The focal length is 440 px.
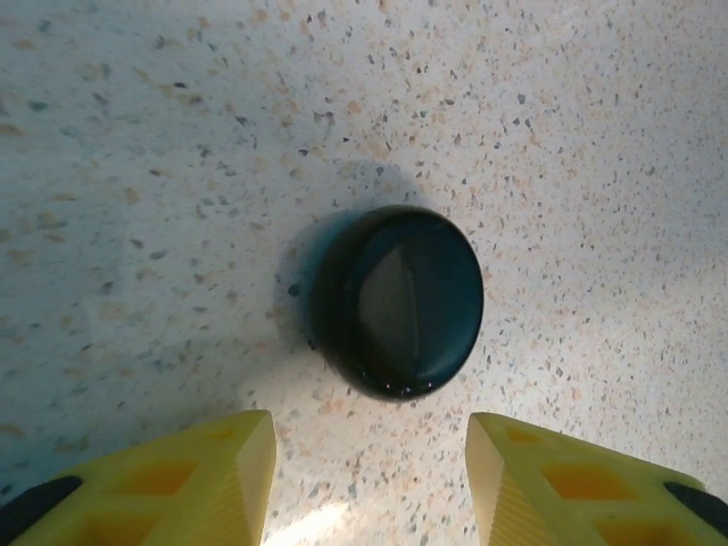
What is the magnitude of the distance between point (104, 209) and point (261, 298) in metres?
0.037

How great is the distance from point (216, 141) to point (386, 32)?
0.196 feet

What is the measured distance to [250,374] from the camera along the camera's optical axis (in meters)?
0.102

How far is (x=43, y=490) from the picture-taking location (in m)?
0.060

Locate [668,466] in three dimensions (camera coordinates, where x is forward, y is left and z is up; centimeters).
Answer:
(24.0, -16.7, -10.7)

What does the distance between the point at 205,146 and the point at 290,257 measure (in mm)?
31

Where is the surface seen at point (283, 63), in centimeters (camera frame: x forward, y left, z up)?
(10.4, 1.9, 5.0)

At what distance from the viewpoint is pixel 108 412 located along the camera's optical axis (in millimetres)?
85

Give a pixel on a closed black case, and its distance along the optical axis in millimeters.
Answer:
(398, 299), 103 millimeters

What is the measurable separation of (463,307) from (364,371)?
1.28 inches

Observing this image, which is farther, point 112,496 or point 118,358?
point 118,358

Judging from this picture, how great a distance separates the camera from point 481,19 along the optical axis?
0.473 ft

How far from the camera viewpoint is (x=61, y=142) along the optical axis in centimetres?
8.0

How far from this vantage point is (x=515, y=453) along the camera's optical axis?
0.072 metres

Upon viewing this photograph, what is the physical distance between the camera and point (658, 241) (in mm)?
226

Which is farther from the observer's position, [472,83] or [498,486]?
[472,83]

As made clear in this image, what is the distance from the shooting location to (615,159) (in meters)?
0.198

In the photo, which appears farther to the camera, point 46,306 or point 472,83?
point 472,83
